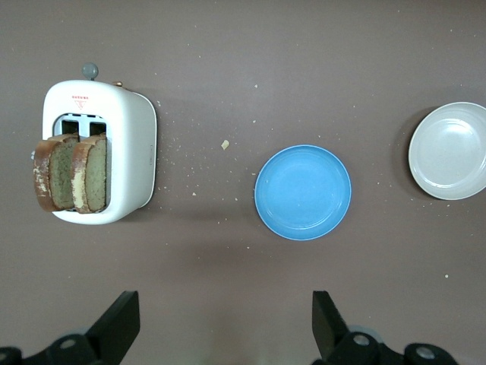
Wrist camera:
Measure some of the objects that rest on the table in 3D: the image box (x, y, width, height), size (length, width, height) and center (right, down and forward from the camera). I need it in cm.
blue plate: [254, 145, 98, 95]; [19.4, 19.4, 1.6]; [12.4, 2.1, 61.5] cm

